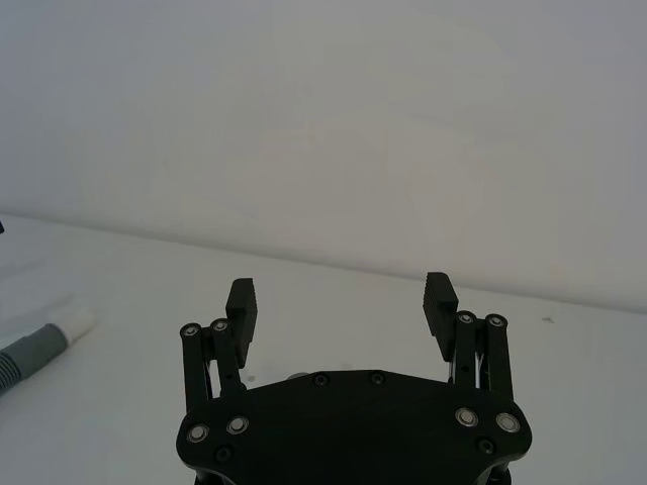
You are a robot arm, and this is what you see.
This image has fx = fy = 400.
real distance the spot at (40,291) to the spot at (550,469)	51 cm
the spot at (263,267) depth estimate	49 cm
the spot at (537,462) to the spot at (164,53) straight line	51 cm
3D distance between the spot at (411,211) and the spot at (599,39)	23 cm
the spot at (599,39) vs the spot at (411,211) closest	the spot at (599,39)
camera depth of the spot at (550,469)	29 cm
